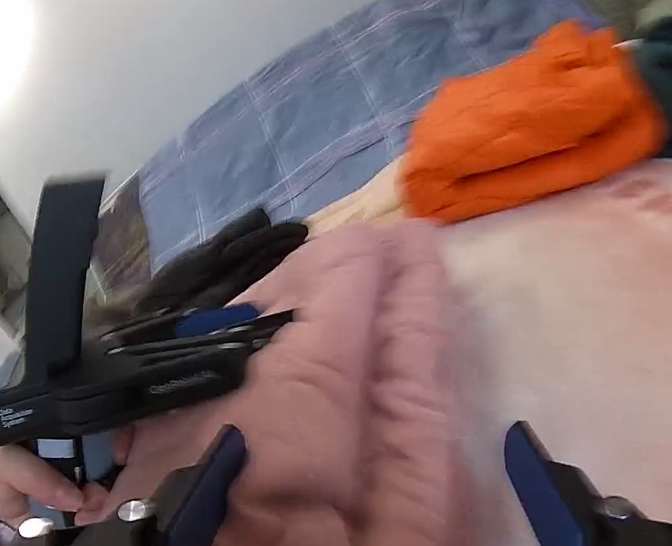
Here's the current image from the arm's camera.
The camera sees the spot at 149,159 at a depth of 1304mm.
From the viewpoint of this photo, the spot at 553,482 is 70mm away.
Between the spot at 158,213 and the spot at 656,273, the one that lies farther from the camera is the spot at 158,213.
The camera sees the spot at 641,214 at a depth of 190mm.
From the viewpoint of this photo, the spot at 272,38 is 1154mm away.
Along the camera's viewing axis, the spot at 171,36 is 1181mm out.
